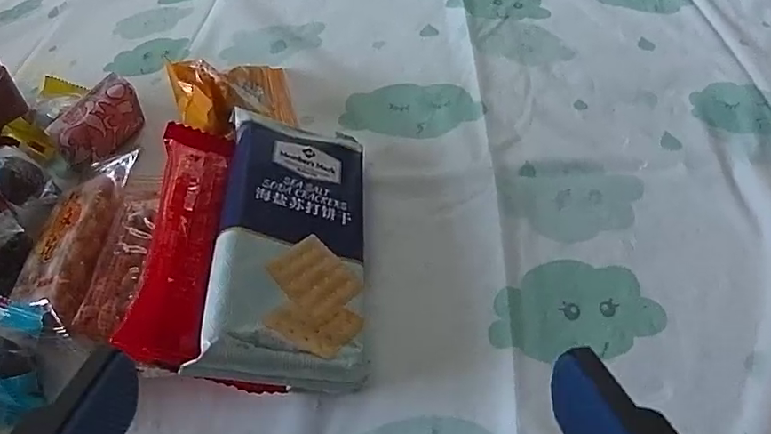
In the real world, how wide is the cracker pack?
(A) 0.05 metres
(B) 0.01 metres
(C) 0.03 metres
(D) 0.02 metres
(A) 0.05 metres
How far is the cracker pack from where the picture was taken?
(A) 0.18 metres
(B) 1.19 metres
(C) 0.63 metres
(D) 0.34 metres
(A) 0.18 metres
